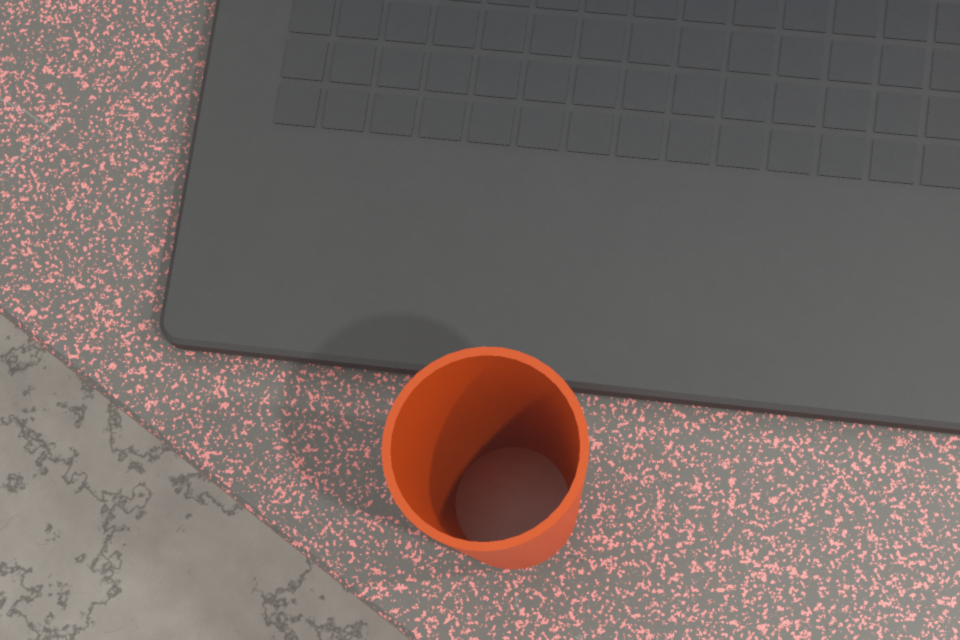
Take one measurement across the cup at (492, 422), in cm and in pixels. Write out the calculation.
True size ≈ 6.9 cm
Opposite edges: (461, 551), (511, 350)
Size in the image = √((511 - 461)² + (551 - 350)²) = 207 px
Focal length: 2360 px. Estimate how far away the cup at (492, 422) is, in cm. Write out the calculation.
Depth = focal length × true size / size in the image = 2360 × 6.9 / 207 = 78.7 cm
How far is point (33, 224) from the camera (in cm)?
92.2
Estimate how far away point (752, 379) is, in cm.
86.3
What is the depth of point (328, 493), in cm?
88.1
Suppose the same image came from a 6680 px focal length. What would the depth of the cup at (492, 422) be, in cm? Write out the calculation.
Depth = focal length × true size / size in the image = 6680 × 6.9 / 207 = 222.7 cm
